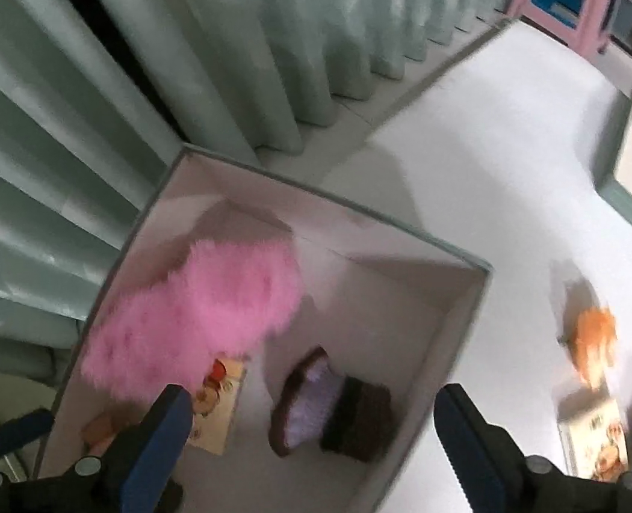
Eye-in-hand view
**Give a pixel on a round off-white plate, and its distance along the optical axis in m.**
Round off-white plate not visible

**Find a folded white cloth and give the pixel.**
Folded white cloth not visible

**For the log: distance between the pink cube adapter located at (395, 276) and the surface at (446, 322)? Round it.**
Not in this picture

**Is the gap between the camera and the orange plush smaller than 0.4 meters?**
Yes

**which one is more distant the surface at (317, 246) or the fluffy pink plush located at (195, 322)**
The surface at (317, 246)

